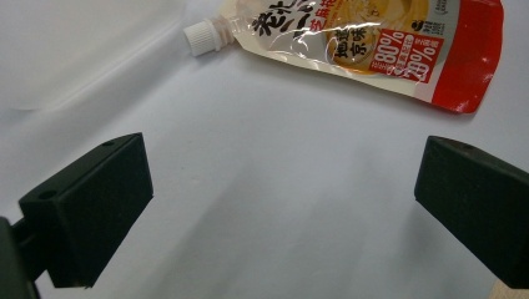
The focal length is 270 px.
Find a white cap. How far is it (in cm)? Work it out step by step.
Position in the image: (202, 35)
Opposite edges: (190, 43), (218, 32)
Size in pixels = sqrt((218 - 190)^2 + (43 - 32)^2) = 30 px
True size: about 1.8 cm
Depth = focal length * true size / size in pixels = 270 * 1.8 / 30 = 16.2 cm
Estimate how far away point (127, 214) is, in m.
0.079
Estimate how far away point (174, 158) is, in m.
0.141
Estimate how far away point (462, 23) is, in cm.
13.6
